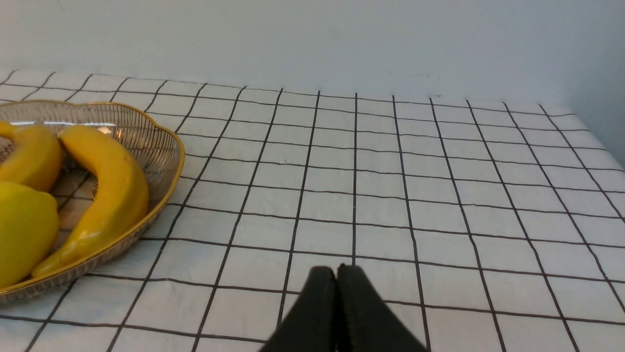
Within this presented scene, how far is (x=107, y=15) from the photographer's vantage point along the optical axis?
0.58 m

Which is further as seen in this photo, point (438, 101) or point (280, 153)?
point (438, 101)

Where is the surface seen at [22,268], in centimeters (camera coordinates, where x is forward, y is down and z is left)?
(29.9, 5.7, 20.1)

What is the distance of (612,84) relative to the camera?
2.021 ft

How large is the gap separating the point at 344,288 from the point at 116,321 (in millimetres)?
271

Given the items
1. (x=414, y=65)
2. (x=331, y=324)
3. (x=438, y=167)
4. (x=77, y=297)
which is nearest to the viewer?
(x=331, y=324)

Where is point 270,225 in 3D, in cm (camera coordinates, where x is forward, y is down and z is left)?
(40.3, 3.8, 4.7)

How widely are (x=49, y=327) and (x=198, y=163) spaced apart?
0.21 metres

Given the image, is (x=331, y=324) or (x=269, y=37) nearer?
(x=331, y=324)

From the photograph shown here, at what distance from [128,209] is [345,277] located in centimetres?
28.9

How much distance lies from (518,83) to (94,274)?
569 mm

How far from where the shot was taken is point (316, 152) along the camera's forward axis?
50.5cm

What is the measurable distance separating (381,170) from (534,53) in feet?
0.95

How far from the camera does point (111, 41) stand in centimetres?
60.2

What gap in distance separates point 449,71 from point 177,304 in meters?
0.47

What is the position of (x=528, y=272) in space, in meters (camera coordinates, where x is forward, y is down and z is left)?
(0.381, 0.075, -0.177)

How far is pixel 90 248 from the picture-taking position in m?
0.32

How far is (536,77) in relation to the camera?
61.5 centimetres

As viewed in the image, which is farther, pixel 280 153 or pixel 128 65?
pixel 128 65

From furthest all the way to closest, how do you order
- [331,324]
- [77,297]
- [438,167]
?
[438,167] → [77,297] → [331,324]

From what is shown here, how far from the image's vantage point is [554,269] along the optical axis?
0.39 m

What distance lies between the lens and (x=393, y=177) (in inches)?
18.75

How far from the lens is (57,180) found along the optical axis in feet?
1.38
